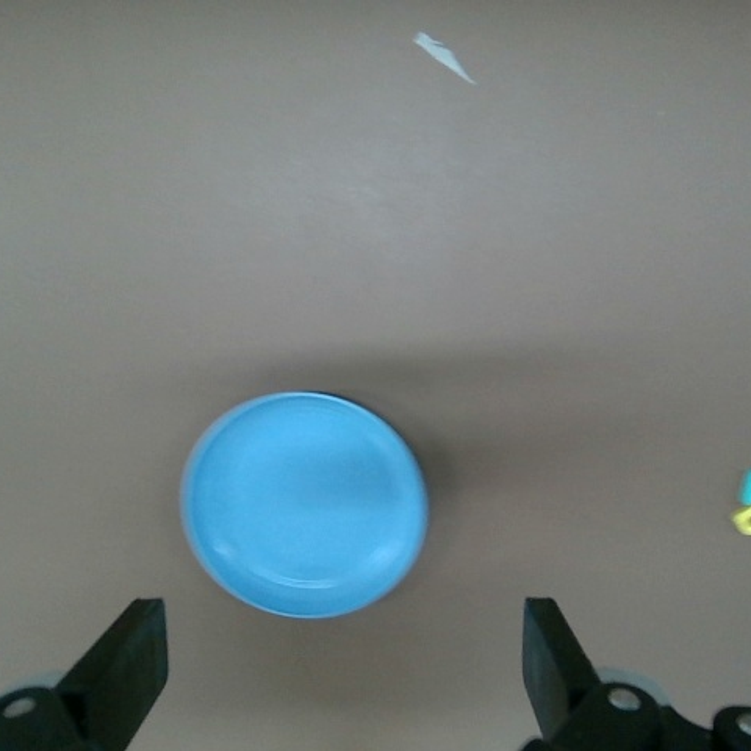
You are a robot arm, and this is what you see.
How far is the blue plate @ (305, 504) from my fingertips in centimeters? Around 35.7 centimeters
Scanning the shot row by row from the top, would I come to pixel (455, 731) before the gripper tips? No
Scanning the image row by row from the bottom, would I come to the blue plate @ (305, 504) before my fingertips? No
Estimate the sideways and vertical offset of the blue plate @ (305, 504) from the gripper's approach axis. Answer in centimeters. Left: 5.7 centimeters, down: 7.2 centimeters
